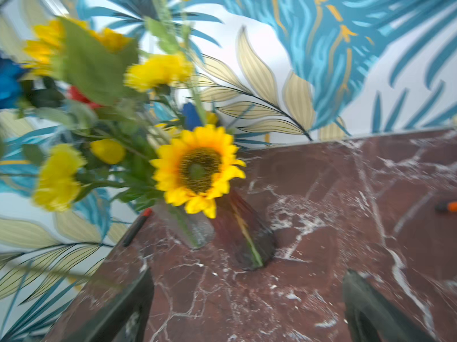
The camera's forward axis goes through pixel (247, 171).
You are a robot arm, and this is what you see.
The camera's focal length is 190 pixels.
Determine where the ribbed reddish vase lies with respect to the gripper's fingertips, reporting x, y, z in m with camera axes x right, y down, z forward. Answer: (-0.004, 0.061, 0.260)
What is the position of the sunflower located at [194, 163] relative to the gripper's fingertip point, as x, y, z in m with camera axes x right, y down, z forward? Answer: (-0.061, -0.056, 0.131)
